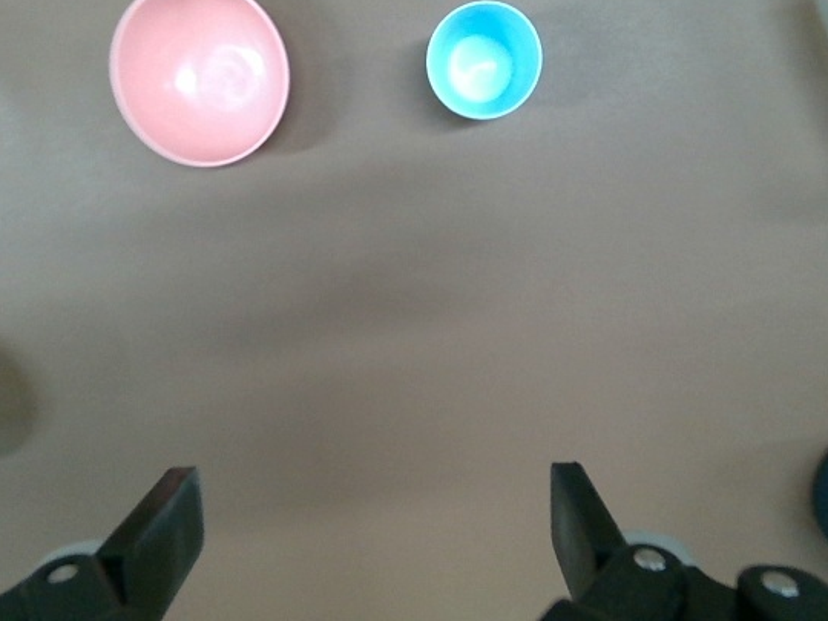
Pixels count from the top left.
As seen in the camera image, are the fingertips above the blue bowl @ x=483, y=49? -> No.
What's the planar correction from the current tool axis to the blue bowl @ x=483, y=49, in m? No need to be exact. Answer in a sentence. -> Aiming the tool tip at the blue bowl @ x=483, y=49 without moving forward requires 0.07 m right and 0.19 m up.
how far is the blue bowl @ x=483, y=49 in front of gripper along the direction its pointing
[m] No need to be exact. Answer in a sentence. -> In the gripper's forward direction, the gap from the tips to the blue bowl @ x=483, y=49 measures 0.33 m.
